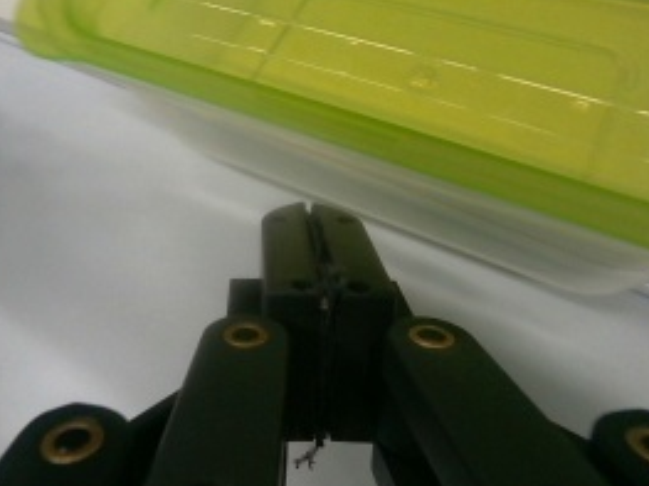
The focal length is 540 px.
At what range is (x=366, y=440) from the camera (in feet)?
0.271

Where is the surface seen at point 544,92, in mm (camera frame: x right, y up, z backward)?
(57, 39, -147)

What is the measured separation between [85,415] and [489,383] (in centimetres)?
4.8

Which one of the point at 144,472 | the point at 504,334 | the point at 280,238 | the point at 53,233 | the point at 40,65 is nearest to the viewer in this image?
the point at 144,472

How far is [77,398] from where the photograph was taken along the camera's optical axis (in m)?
0.136

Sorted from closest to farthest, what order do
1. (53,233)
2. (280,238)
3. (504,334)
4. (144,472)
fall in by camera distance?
(144,472), (280,238), (504,334), (53,233)

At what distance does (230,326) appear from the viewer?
75 mm

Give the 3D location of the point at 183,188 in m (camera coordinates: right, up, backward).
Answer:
(-0.044, 0.017, -0.161)

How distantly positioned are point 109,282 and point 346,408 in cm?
9.5

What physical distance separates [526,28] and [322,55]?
0.188 feet

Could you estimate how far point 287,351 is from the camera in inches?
2.79

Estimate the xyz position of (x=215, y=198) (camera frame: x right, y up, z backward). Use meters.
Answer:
(-0.033, 0.013, -0.159)

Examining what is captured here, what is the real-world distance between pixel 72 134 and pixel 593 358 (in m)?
0.166

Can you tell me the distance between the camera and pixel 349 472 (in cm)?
12.0

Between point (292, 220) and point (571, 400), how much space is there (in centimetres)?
7.7

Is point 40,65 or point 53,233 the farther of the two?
point 40,65

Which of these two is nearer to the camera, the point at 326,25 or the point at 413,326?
the point at 413,326

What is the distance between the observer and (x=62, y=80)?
186 mm

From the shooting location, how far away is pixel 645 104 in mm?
143

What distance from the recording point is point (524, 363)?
13.2cm

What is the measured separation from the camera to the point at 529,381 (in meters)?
0.131

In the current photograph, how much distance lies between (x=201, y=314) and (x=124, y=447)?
0.087 m

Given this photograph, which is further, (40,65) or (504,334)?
(40,65)
